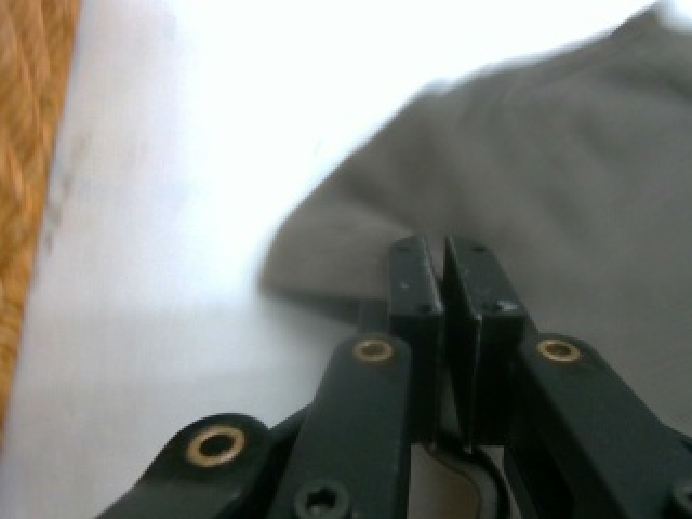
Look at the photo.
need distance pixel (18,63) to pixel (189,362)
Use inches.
It comes to 3.8 in.
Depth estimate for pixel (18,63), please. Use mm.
Close to 138 mm.
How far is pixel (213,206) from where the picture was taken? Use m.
Depth: 0.153 m.
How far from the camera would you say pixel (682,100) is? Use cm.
Looks like 17.0 cm.
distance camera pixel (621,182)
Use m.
I'd say 0.151 m.
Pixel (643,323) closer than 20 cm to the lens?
yes
